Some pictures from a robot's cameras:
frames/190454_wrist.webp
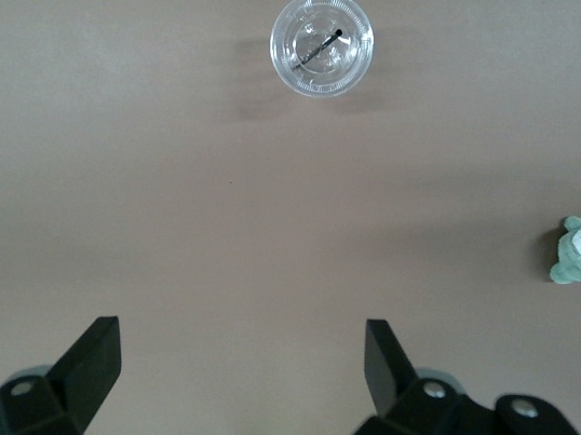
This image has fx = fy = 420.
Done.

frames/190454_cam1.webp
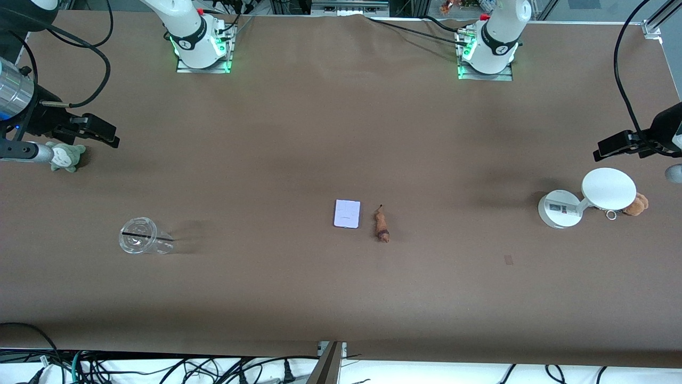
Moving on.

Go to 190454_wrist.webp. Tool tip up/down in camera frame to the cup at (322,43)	up
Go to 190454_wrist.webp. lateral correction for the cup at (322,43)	right
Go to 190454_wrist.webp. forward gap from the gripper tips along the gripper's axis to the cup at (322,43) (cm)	25.7
